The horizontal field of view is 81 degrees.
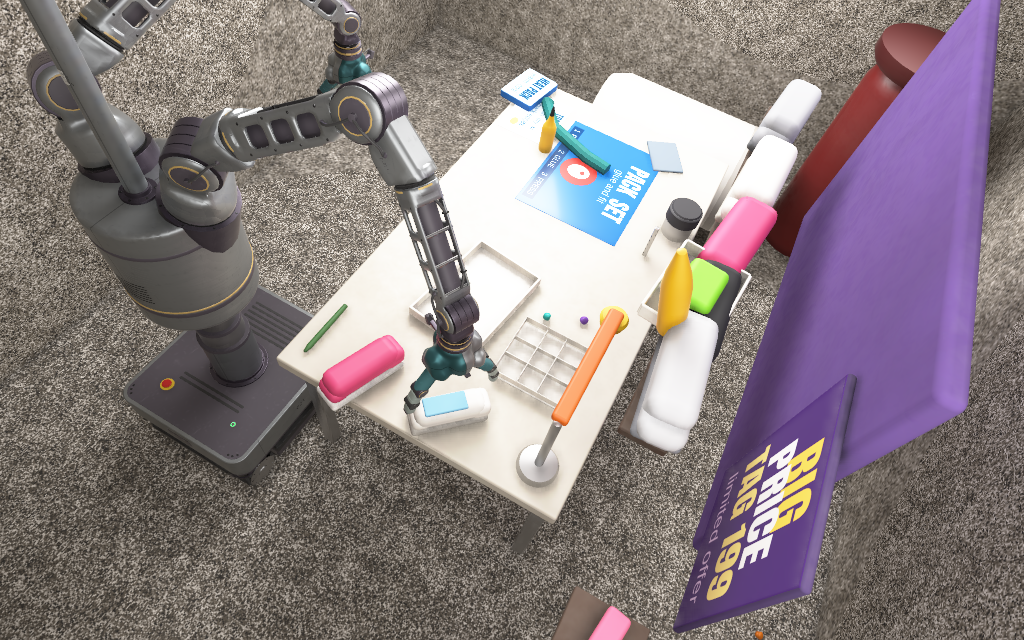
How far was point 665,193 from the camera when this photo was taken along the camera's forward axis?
2.395 meters

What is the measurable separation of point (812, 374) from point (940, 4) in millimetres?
2381

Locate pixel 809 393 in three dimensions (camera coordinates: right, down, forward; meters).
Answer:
(0.667, 0.165, 1.341)

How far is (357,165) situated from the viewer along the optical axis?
10.690ft

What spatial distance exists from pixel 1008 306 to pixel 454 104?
289.4 cm

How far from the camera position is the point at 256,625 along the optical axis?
6.646 ft

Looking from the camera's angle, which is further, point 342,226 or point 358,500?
point 342,226

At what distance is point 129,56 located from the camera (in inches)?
86.64

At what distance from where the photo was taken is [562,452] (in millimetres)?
1739

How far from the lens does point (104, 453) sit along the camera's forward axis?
2267mm

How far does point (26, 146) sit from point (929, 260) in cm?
262.4

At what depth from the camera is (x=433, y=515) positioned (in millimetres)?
2298

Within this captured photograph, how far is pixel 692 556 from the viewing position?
92.09 inches

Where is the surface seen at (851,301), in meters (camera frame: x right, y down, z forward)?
(0.783, -0.043, 1.379)

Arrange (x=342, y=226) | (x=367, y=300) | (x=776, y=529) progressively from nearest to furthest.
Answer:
(x=776, y=529)
(x=367, y=300)
(x=342, y=226)

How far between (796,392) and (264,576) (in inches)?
72.74

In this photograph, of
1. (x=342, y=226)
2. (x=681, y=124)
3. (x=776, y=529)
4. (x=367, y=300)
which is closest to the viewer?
(x=776, y=529)

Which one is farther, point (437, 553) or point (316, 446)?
point (316, 446)

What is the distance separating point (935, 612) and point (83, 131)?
8.437ft

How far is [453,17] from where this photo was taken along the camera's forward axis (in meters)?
3.973

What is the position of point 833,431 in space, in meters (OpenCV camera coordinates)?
(0.575, 0.199, 1.069)

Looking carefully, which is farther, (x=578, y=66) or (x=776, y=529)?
(x=578, y=66)

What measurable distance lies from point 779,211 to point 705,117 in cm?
76.0
